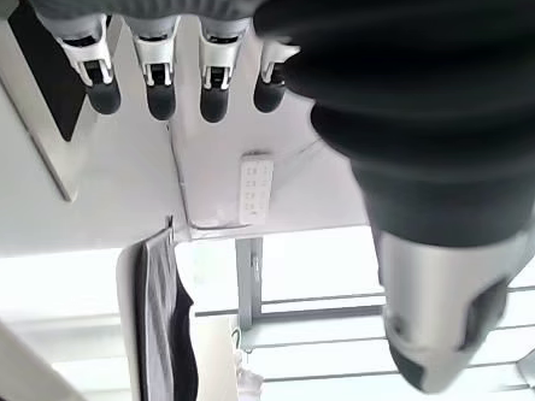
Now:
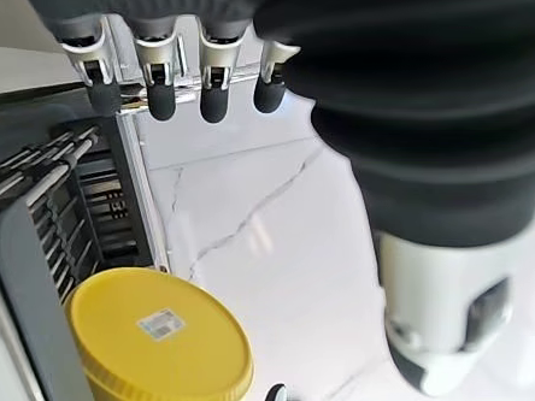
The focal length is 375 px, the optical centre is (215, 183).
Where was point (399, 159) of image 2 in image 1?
on the gripper
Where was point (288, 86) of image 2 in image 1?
on the gripper
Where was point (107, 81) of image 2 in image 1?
on the gripper
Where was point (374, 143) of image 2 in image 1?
on the gripper
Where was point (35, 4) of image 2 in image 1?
on the gripper
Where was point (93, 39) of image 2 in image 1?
on the gripper
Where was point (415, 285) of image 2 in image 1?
on the gripper
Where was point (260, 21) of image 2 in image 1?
on the gripper
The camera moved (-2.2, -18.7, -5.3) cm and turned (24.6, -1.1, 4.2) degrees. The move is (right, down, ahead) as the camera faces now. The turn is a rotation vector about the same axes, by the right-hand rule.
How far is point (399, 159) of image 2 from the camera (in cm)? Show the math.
In image 1: it moves with the camera, so can't triangulate
Depth ≈ 6.3 cm
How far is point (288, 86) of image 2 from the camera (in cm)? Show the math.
In image 1: it moves with the camera, so can't triangulate
Depth ≈ 7.5 cm
